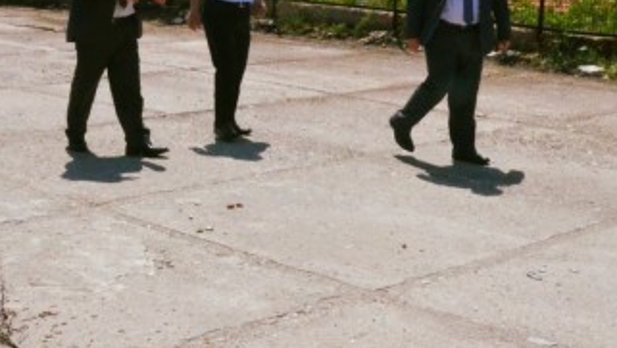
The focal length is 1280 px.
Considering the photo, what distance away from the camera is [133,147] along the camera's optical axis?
28.5 feet

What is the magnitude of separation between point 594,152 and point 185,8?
9.52 metres

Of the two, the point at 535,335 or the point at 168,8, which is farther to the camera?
the point at 168,8

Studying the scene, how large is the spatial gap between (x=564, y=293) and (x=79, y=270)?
7.54 feet

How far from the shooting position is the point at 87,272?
6.11m

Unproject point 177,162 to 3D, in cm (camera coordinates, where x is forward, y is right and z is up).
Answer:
(862, -88, 8)

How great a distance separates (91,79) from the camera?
8.50m

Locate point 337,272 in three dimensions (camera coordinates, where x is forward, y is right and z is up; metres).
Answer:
(6.24, 0.14, -0.47)

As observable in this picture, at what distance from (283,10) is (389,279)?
1101 centimetres

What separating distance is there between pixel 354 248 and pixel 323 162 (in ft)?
7.12

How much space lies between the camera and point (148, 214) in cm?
719

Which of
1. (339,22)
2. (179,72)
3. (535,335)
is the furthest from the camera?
(339,22)

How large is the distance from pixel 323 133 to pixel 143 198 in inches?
102

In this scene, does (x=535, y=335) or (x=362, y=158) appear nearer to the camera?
(x=535, y=335)

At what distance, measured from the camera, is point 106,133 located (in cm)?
954

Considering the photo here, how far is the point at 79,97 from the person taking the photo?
28.1 feet

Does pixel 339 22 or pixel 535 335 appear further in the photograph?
pixel 339 22

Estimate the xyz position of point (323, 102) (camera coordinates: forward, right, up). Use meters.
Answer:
(11.27, 0.14, 0.63)

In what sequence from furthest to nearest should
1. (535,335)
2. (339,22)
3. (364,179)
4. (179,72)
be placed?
(339,22)
(179,72)
(364,179)
(535,335)

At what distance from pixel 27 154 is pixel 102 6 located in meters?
1.14

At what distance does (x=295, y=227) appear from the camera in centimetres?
703

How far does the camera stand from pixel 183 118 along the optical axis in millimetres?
10340

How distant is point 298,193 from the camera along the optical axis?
309 inches
